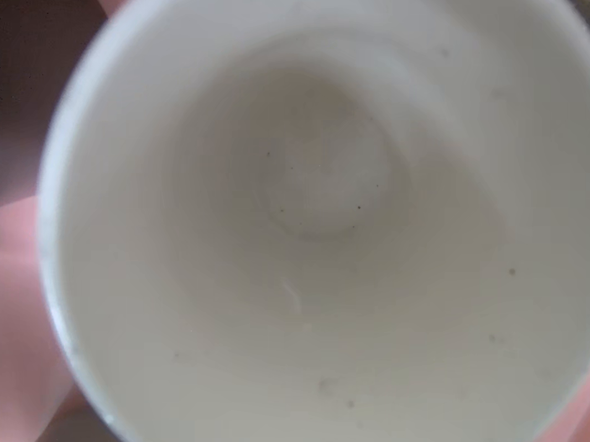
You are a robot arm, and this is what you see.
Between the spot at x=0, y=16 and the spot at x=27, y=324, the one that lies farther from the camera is the spot at x=27, y=324.
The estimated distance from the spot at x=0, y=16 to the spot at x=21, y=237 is 9 cm.
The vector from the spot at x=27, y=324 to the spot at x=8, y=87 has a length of 11 cm.
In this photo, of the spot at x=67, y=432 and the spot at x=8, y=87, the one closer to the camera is the spot at x=8, y=87.
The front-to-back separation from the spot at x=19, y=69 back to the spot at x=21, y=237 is 6 cm.
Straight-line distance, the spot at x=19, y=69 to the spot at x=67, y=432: 14 cm.
